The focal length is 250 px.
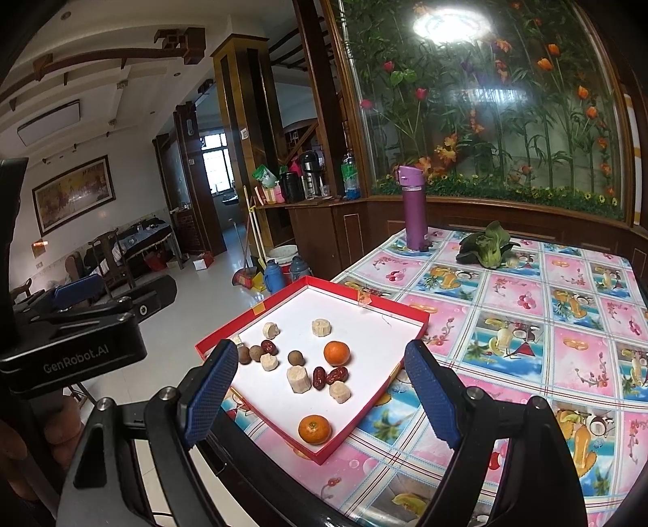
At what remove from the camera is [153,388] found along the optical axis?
46.72 inches

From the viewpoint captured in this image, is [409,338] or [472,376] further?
[409,338]

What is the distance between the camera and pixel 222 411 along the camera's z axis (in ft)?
0.843

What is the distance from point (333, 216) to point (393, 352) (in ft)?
4.391

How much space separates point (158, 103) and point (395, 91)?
3.814 m

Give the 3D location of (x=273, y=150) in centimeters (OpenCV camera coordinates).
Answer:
(-43.2, -111.1, 201.9)

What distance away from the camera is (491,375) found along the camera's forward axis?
9.21 inches

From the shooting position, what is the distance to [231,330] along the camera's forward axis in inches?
14.88

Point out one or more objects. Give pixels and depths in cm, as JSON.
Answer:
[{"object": "leafy green vegetable", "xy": [486, 245], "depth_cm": 43.2}, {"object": "purple bottle", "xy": [414, 211], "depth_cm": 57.3}]

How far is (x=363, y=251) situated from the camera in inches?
66.34

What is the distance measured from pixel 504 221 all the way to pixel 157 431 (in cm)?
142.3

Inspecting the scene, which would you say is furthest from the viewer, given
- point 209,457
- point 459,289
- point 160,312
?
point 160,312

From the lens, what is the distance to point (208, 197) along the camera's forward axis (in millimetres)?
3250

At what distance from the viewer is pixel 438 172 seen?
3.974 feet

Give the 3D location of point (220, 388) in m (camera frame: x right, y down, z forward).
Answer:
(-0.042, 0.048, 0.091)

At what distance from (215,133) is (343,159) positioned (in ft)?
15.607

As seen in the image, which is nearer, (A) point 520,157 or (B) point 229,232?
(A) point 520,157

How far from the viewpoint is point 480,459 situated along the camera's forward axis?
0.145ft
